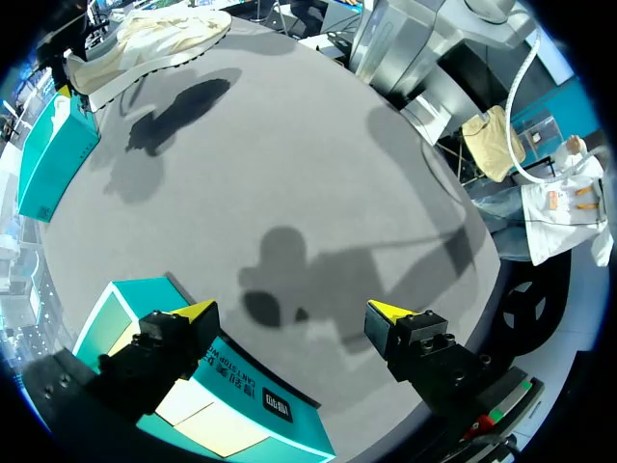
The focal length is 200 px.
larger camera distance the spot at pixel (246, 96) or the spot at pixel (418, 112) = the spot at pixel (418, 112)
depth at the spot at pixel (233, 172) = 32 centimetres
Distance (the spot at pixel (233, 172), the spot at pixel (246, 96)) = 18 centimetres
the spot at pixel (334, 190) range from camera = 35 centimetres
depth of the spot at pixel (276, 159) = 34 centimetres
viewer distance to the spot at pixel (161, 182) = 30 centimetres
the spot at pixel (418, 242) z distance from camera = 36 centimetres
